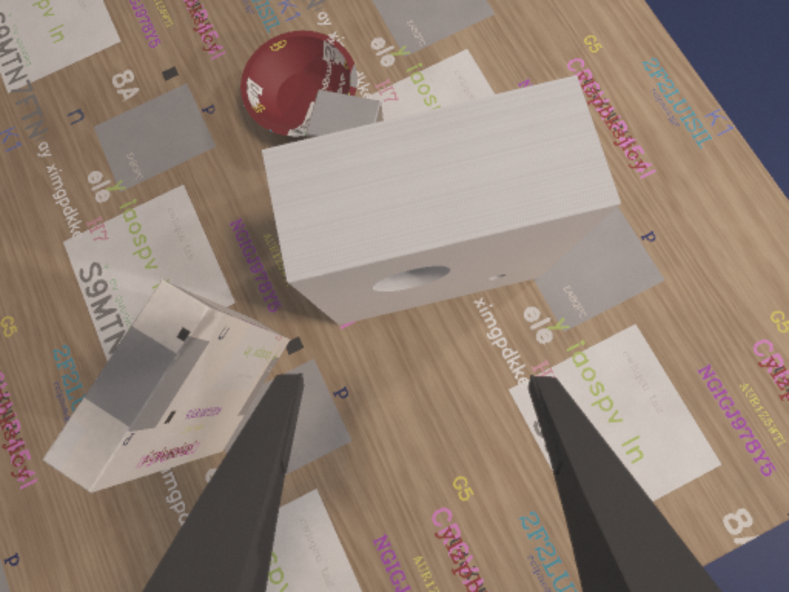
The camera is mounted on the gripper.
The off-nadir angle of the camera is 11°.
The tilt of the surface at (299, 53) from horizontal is 47°.
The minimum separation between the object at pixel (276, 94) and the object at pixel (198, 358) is 135 mm.
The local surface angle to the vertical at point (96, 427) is 90°.
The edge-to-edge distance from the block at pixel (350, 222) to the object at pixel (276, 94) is 73 mm.
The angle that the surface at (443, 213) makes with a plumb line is 90°.
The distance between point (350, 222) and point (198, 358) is 97 mm.
